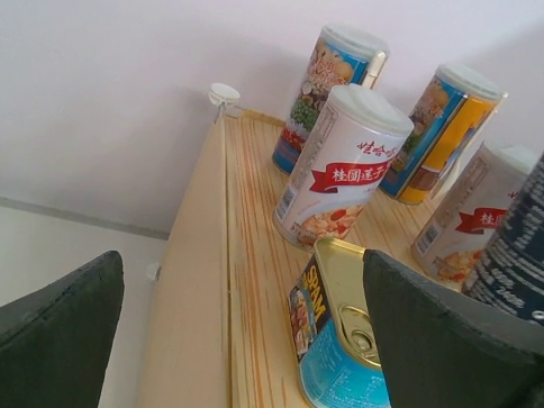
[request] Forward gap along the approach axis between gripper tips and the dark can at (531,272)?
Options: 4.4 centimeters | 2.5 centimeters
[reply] 4.4 centimeters
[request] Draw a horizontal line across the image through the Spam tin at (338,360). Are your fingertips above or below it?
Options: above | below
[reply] above
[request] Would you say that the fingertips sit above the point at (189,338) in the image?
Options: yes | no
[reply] yes
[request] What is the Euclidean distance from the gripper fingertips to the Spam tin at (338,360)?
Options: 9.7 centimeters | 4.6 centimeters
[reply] 9.7 centimeters
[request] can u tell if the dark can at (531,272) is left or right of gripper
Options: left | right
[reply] right
